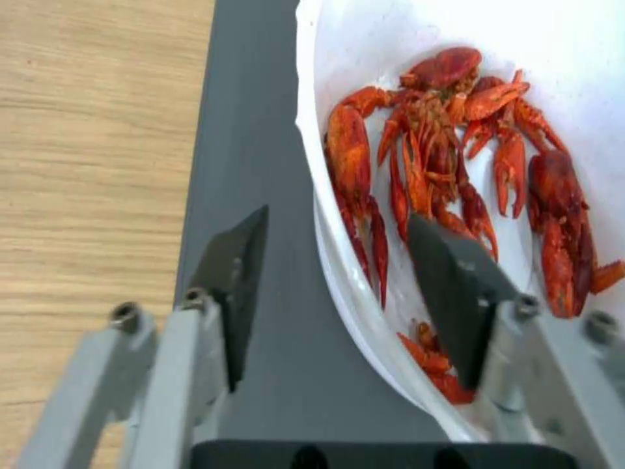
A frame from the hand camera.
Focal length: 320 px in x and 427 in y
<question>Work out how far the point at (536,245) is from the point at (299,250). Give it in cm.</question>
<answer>15.9</answer>
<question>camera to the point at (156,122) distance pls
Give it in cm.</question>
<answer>22.3</answer>
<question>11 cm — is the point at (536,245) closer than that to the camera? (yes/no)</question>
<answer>no</answer>
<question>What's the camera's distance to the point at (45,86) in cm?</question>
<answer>21.9</answer>
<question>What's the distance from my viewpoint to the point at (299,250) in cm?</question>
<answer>20.9</answer>
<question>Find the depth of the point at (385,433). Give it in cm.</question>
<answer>18.5</answer>
